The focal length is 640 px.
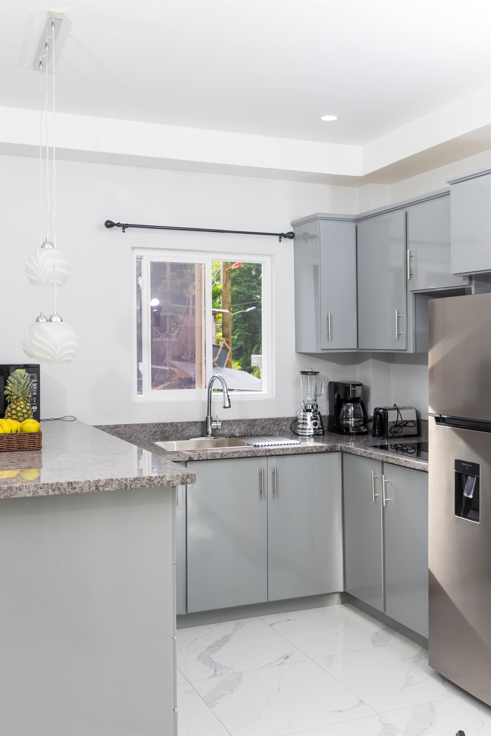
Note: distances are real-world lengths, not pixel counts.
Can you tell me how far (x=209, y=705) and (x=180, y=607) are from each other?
718 mm

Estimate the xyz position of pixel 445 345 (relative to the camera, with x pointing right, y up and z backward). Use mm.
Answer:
(805, 90, -2582)

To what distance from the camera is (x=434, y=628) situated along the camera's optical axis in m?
2.67

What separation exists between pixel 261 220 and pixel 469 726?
2.83 metres

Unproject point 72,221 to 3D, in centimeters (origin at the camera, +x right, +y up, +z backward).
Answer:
(-95, 80, -352)

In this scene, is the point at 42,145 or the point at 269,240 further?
the point at 269,240

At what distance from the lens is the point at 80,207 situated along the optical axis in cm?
353

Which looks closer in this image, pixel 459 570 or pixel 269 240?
pixel 459 570

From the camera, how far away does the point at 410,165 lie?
365cm

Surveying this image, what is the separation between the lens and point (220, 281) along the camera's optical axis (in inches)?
155

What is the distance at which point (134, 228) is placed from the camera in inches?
143

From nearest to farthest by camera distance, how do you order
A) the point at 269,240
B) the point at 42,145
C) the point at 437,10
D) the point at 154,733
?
the point at 154,733, the point at 437,10, the point at 42,145, the point at 269,240

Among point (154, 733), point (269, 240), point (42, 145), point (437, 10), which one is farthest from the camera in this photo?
point (269, 240)

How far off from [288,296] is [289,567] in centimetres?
163

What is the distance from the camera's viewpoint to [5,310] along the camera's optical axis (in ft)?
11.1

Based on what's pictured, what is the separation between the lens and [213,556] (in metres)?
3.27

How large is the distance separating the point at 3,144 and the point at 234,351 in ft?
5.62

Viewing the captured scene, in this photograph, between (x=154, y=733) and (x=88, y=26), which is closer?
(x=154, y=733)

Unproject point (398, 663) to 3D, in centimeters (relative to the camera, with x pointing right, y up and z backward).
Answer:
(69, -133, -288)

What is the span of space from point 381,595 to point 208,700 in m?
1.05

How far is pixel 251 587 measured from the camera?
11.0 ft

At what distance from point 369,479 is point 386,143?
6.21 feet

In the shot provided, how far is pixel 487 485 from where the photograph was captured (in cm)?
237
